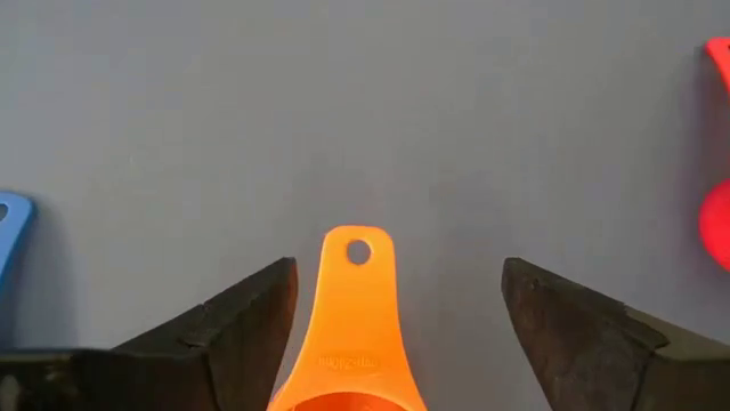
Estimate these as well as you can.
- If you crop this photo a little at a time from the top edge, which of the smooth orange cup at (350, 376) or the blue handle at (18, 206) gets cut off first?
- The blue handle
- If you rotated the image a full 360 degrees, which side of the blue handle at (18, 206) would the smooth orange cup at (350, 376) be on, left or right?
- Right
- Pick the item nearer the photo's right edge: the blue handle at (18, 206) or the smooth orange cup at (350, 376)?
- The smooth orange cup
